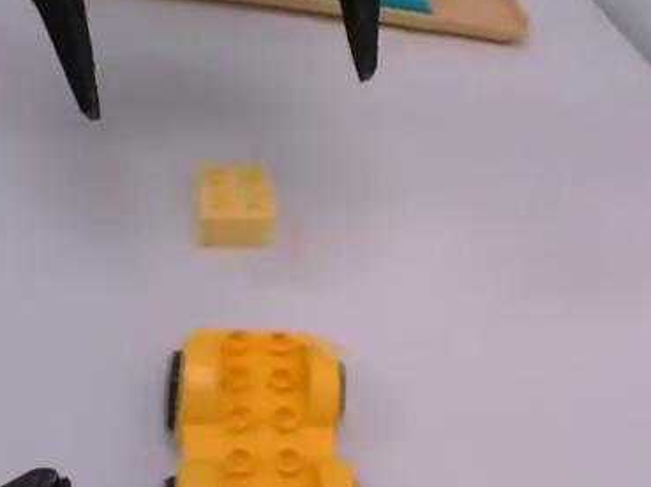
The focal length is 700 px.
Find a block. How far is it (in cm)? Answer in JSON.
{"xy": [235, 207], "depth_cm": 30.6}
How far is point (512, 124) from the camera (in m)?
0.475
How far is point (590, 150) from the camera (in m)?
0.483
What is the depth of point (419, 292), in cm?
33.4
